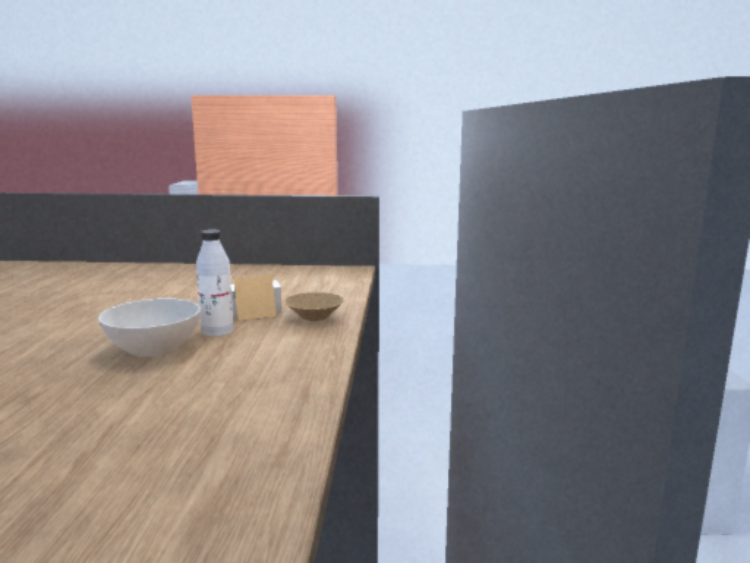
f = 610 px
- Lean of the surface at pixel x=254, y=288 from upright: 21°
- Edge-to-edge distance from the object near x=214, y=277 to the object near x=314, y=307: 9 cm
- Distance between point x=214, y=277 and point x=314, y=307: 21 cm
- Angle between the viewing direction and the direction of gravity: 75°
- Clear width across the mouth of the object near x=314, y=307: 10 cm
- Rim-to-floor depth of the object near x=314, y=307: 3 cm
